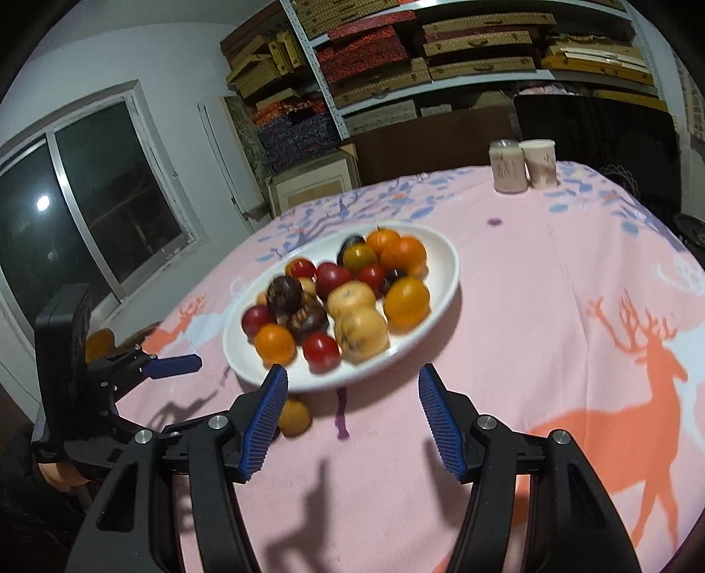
### Tell me the distance from the viewpoint to the spot at pixel column 337, row 332. Measure in cm. Round it. Leave out the unit.
21

### For the spot at pixel column 302, row 404 and the spot at pixel column 396, row 109, which is farther from the camera?
spot at pixel column 396, row 109

### Could you tell me how far apart the spot at pixel column 337, row 332 and the spot at pixel column 304, row 179 really are in cm? Round it. Leave out the unit.
150

